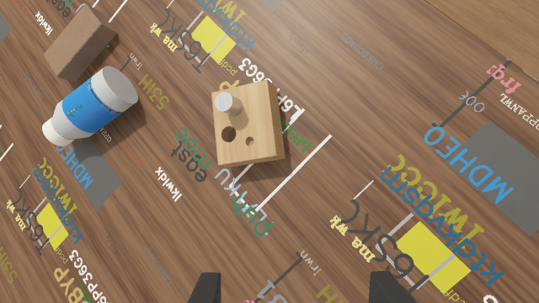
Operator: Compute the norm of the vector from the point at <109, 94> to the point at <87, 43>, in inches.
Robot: 3
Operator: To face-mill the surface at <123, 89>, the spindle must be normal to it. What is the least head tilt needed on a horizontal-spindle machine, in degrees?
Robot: 0
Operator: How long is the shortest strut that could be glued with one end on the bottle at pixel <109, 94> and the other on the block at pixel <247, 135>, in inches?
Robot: 4
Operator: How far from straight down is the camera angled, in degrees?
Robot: 20
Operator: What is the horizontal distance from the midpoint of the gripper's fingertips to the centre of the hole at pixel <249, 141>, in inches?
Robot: 4
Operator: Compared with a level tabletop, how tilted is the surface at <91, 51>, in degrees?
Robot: 90
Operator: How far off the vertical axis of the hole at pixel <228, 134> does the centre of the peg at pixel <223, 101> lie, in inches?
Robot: 1
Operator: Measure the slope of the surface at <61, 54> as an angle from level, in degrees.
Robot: 0
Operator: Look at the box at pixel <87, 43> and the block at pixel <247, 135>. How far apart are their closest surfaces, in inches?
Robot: 6
